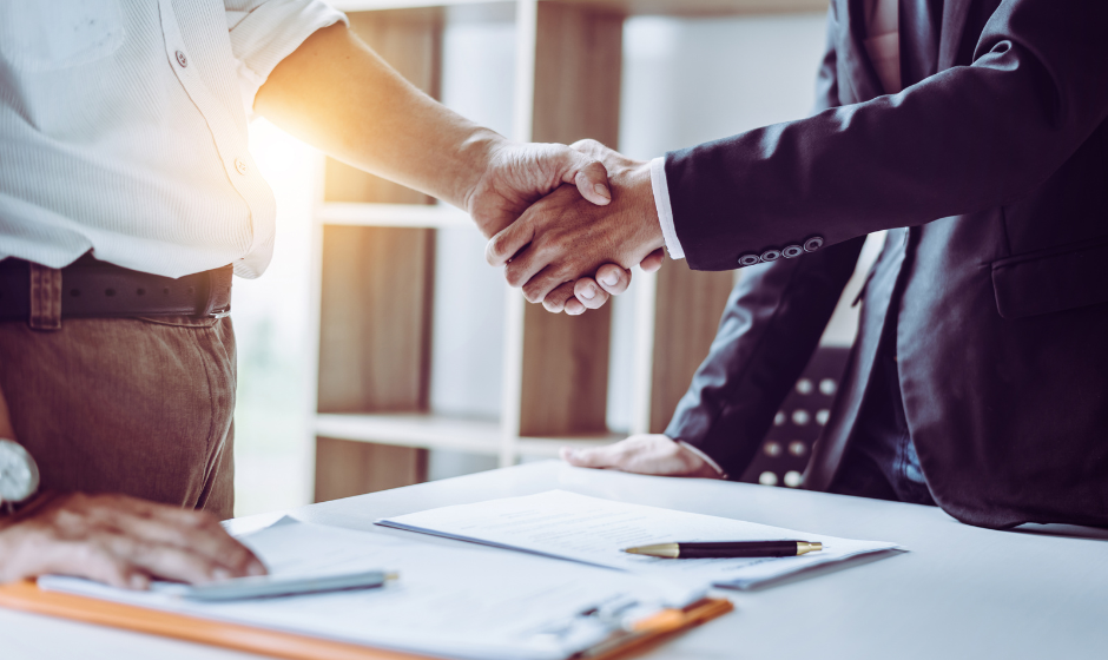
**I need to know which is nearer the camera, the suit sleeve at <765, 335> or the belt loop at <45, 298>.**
The belt loop is nearer.

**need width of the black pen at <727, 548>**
Something like 9 millimetres.

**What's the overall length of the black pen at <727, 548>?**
I'd say 129 millimetres.

